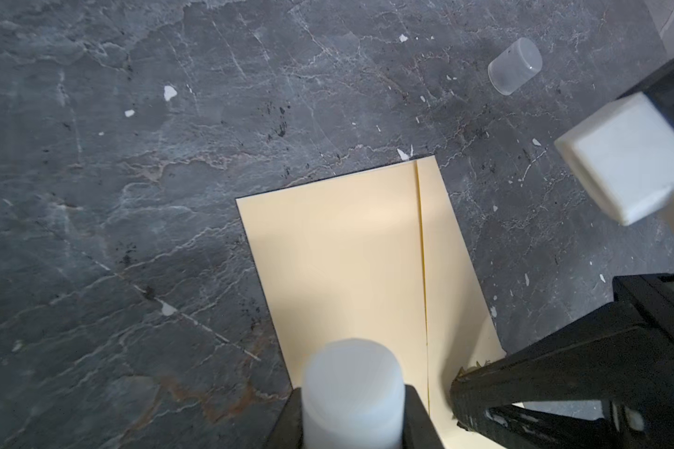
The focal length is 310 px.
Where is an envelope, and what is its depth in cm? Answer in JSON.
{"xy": [365, 267], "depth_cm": 14.3}
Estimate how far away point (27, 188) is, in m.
0.098
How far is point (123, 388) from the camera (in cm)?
9.7
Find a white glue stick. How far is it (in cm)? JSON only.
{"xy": [353, 384], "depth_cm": 6.6}
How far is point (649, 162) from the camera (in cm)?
8.5
